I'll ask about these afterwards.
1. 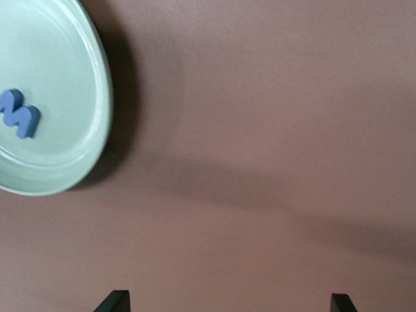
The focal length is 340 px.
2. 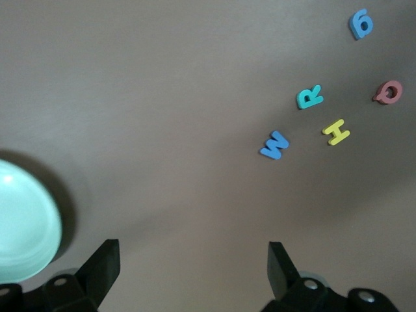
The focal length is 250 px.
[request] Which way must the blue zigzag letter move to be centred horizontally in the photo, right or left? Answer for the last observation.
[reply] left
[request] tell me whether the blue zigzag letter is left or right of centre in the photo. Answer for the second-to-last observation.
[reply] left
